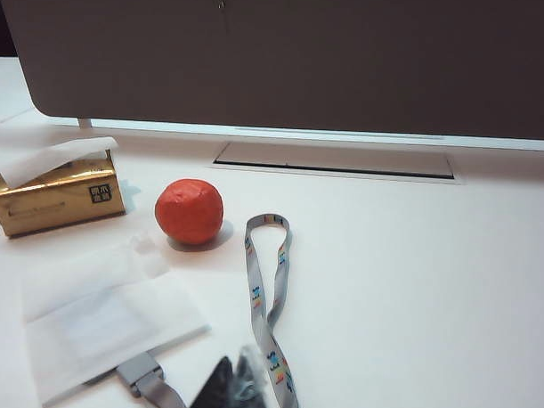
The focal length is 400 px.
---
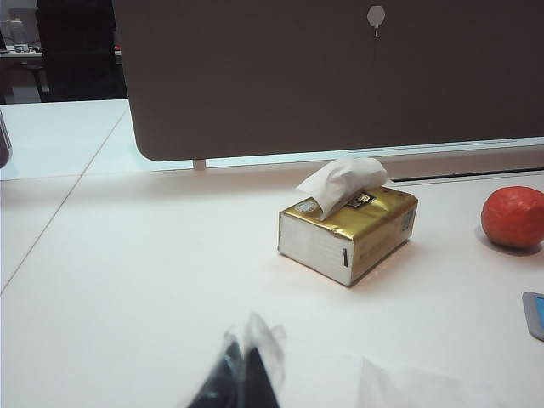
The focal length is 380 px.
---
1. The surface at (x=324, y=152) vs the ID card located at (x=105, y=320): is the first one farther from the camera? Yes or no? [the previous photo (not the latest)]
Yes
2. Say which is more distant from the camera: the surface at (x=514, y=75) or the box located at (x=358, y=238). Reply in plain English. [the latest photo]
Depth comparison of the surface at (x=514, y=75) and the box located at (x=358, y=238): the farther is the surface at (x=514, y=75).
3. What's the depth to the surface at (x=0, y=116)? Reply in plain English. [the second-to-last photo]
The distance from the camera to the surface at (x=0, y=116) comes out to 907 millimetres.
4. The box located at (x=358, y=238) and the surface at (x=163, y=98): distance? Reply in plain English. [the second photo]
distance from the box located at (x=358, y=238) to the surface at (x=163, y=98) is roughly 417 millimetres
